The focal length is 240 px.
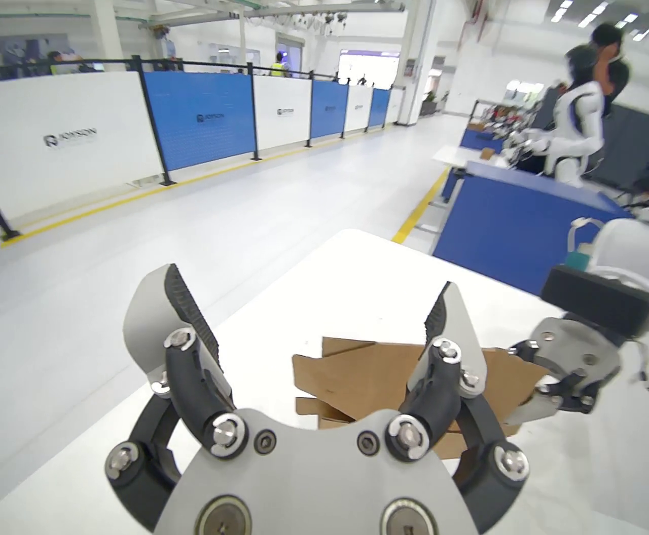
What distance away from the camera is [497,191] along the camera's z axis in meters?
0.917

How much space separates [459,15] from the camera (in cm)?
471.9

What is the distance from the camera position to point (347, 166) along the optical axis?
363.8cm

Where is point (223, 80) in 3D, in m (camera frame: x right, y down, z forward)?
(-1.034, -2.167, 2.610)

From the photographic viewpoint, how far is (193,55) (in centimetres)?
413.5

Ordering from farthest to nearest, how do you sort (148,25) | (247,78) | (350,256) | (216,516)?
(148,25), (247,78), (350,256), (216,516)

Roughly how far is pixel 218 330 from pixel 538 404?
0.439 metres

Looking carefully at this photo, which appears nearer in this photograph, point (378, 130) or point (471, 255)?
point (471, 255)

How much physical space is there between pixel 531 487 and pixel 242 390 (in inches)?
15.87

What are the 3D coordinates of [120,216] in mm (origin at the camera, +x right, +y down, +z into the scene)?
(-1642, -487, 1969)

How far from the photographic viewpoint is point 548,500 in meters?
0.260

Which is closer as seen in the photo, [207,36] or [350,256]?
[350,256]

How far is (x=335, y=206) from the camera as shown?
2.522 metres

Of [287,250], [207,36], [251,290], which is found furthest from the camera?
[207,36]

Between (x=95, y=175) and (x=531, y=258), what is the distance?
9.735ft

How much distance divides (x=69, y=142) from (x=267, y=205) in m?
1.594

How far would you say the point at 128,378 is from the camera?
0.974m

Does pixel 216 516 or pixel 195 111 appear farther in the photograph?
pixel 195 111

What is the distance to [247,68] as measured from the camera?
2.887m

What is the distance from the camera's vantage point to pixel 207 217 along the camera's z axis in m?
2.108

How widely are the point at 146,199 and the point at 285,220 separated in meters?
1.348

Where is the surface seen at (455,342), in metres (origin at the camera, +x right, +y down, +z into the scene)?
(0.052, 0.026, 0.089)

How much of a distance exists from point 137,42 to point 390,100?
489.5cm
